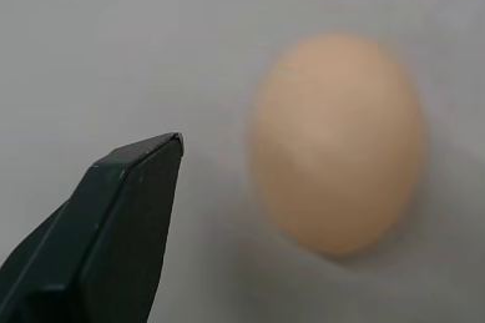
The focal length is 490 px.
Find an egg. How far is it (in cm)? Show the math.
Pixel: (336, 144)
Endpoints: (251, 124), (424, 165)
Size in pixels = √((424 - 251)² + (165 - 124)²) = 178 px
Physical size ≈ 4.2 cm
Depth = focal length · physical size / size in pixels = 490 · 4.2 / 178 = 11.6 cm
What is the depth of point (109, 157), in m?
0.080
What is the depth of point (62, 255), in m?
0.061
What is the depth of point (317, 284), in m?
0.108
